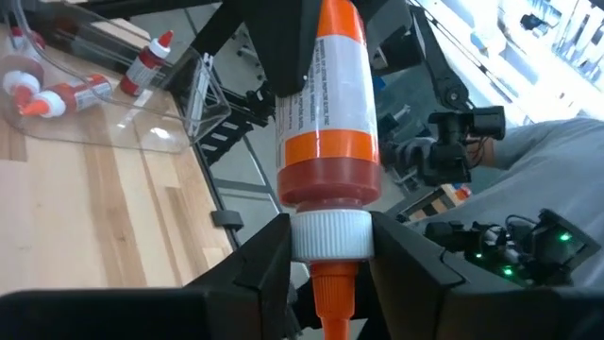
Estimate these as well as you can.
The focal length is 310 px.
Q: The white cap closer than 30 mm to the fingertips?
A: Yes
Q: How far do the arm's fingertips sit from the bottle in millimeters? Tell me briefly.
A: Looks like 43 mm.
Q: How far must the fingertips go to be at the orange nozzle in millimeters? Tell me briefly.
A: It's 25 mm.
